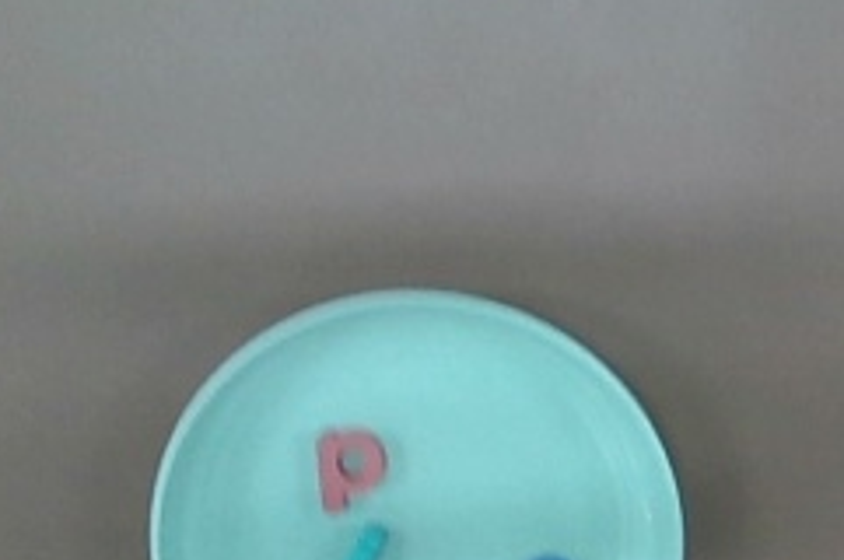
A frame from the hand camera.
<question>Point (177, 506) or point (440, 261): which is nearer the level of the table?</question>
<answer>Point (440, 261)</answer>
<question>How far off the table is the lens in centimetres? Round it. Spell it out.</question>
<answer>Fifty centimetres</answer>
